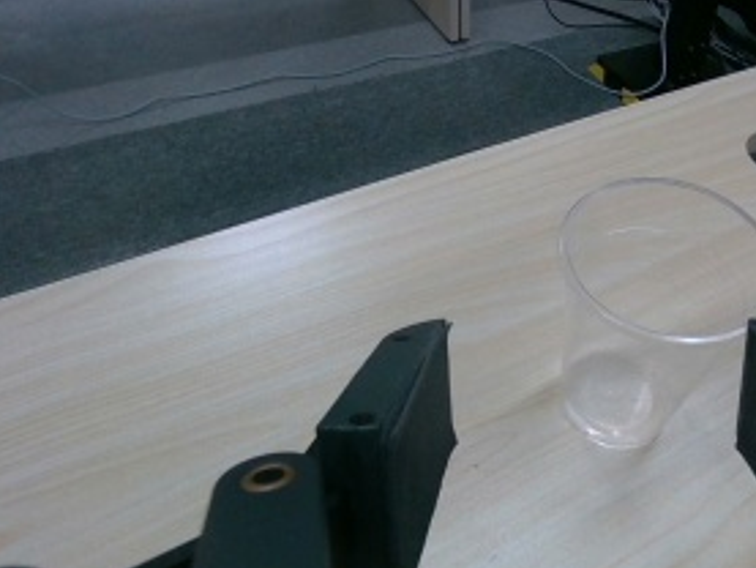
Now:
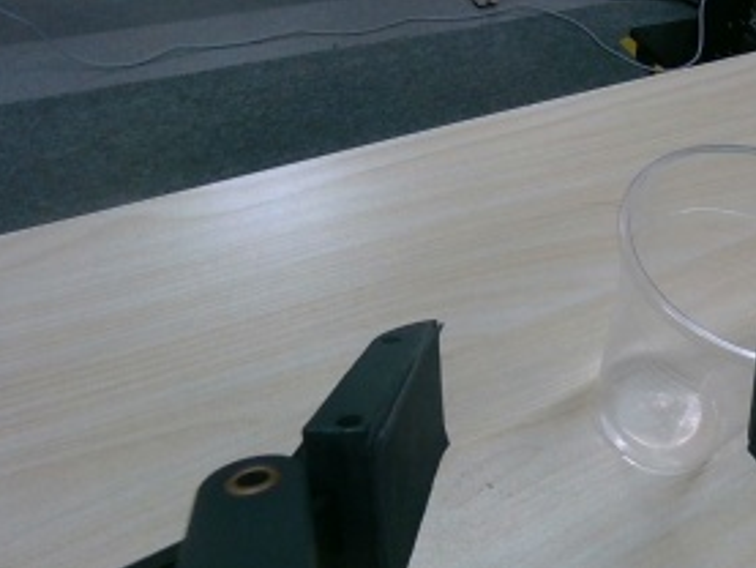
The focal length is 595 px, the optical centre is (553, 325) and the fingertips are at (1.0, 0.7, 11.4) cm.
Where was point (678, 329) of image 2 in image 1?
[623, 331]
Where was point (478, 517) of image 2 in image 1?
[467, 492]
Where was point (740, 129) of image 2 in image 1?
[680, 156]
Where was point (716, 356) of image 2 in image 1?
[663, 350]
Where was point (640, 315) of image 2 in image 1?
[589, 322]
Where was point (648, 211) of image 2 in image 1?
[587, 233]
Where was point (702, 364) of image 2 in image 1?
[651, 358]
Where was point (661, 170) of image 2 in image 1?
[593, 201]
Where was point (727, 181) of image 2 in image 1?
[650, 205]
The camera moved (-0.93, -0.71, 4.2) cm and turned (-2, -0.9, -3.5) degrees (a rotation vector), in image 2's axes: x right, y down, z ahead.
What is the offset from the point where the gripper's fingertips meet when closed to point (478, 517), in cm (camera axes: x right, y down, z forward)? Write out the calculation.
Match in image 1: (467, 492)
Lens distortion: small
Without the rotation = (467, 492) rotated by (2, 0.9, 3.5) degrees = (468, 464)
Disparity in y = 464 − 517 = -53 px
Pixels from centre = 464 − 325 = 139 px
Depth = (focal length × move down − pixels from centre × move ahead) ÷ disparity = (595 × (-0.71) − 139 × 4.2) ÷ (-53) = (-422.45 − 583.8) ÷ (-53) = -1006.25 ÷ (-53) = 19.0 cm
Right of the camera = (x − centre x) × depth ÷ focal length = (478 − 553) × 19.0 ÷ 595 = -2.4 cm
Down from the camera = (y − centre y) × depth ÷ focal length = (517 − 325) × 19.0 ÷ 595 = 6.1 cm
Offset = (right, down, depth) − fingertips = (-2.4, 6.1, 19.0) − (1.0, 0.7, 11.4) = (-3.4, 5.4, 7.6) cm
Between the fingers? no
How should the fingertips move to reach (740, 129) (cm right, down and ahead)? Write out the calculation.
Match in image 1: (680, 156)
Lens distortion: small
Without the rotation = (680, 156) rotated by (2, 0.9, 3.5) degrees = (702, 141)
Disparity in x = 702 − 740 = -38 px
Pixels from centre = 702 − 553 = 149 px
Depth = (focal length × move right − pixels from centre × move ahead) ÷ disparity = (595 × (-0.93) − 149 × 4.2) ÷ (-38) = (-553.35 − 625.8) ÷ (-38) = -1179.15 ÷ (-38) = 31.0 cm
Right of the camera = (x − centre x) × depth ÷ focal length = (740 − 553) × 31.0 ÷ 595 = 9.7 cm
Down from the camera = (y − centre y) × depth ÷ focal length = (129 − 325) × 31.0 ÷ 595 = -10.2 cm
Offset = (right, down, depth) − fingertips = (9.7, -10.2, 31.0) − (1.0, 0.7, 11.4) = (8.7, -10.9, 19.6) cm
Between the fingers? no
